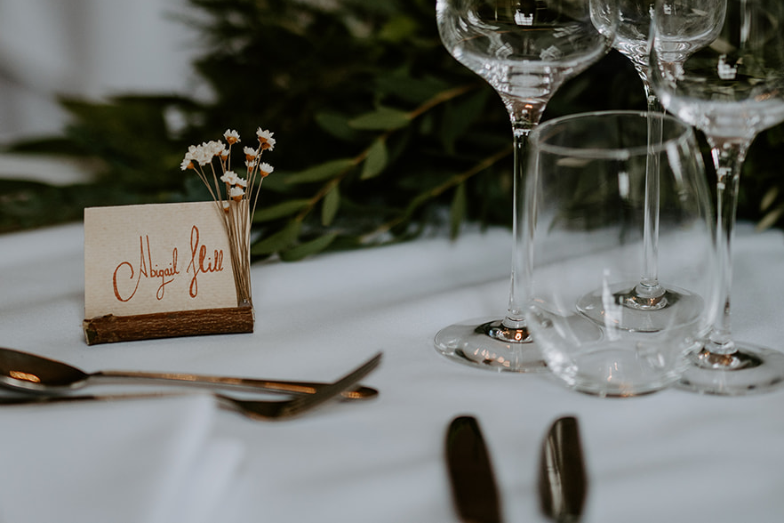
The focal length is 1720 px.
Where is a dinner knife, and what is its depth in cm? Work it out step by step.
Pixel: (471, 472)
Edge pixels: (459, 416), (483, 522)
Span in the image = sqrt((483 - 459)^2 + (522 - 416)^2) = 109 px
Physical span: about 4.0 cm
Depth = focal length * physical span / span in the image = 1720 * 4.0 / 109 = 63.1 cm
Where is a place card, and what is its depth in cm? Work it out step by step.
Pixel: (165, 271)
Edge pixels: (84, 280), (249, 261)
Span in the image = sqrt((249 - 84)^2 + (280 - 261)^2) = 166 px
Physical span: about 7.4 cm
Depth = focal length * physical span / span in the image = 1720 * 7.4 / 166 = 76.7 cm
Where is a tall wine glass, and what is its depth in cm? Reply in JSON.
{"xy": [524, 15], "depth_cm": 74.1}
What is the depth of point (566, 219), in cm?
66.3
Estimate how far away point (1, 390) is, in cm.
70.2
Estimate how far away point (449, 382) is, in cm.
71.8
